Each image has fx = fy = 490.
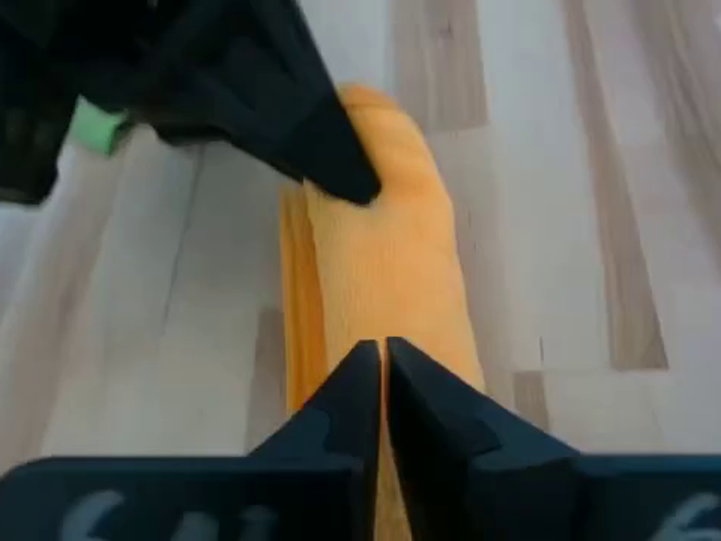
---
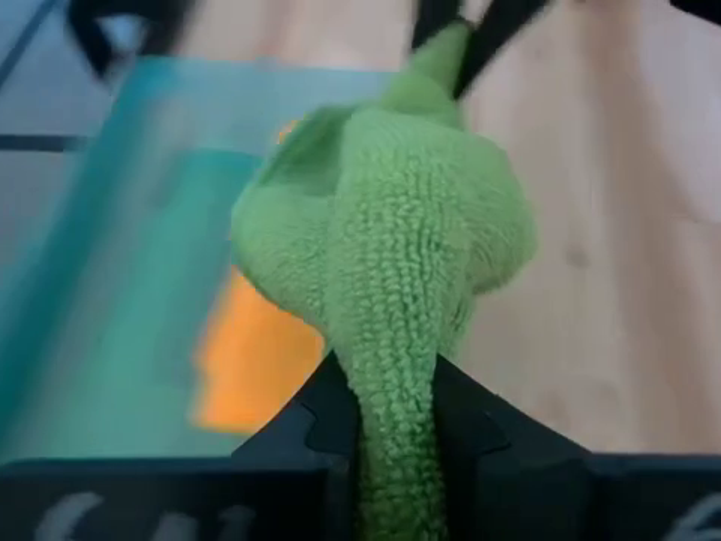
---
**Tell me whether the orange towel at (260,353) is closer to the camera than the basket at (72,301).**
yes

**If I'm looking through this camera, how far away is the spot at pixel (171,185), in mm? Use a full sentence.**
Relative to the camera, the spot at pixel (171,185) sits at a depth of 293 millimetres.

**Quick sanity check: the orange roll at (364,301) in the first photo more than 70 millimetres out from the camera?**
yes

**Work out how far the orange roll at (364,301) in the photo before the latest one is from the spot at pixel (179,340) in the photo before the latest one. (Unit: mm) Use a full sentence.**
The straight-line distance between the orange roll at (364,301) in the photo before the latest one and the spot at pixel (179,340) in the photo before the latest one is 85 millimetres.

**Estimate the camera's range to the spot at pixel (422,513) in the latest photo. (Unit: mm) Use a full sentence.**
The spot at pixel (422,513) in the latest photo sits 71 millimetres from the camera.

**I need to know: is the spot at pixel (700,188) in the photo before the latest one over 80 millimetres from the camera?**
yes

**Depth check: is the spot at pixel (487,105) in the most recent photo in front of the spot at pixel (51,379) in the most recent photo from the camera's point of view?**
no

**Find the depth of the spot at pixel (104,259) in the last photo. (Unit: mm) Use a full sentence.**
Seen from the camera, the spot at pixel (104,259) in the last photo lies at a depth of 271 millimetres.

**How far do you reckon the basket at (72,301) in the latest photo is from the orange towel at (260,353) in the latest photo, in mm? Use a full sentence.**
The real-world distance between the basket at (72,301) in the latest photo and the orange towel at (260,353) in the latest photo is approximately 128 millimetres.

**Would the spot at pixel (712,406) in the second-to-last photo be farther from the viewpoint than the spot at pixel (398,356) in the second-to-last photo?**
yes

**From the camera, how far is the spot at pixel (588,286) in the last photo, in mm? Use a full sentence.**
The spot at pixel (588,286) in the last photo sits 259 millimetres from the camera.

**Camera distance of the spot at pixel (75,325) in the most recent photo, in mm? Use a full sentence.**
The spot at pixel (75,325) in the most recent photo appears at a camera distance of 252 millimetres.

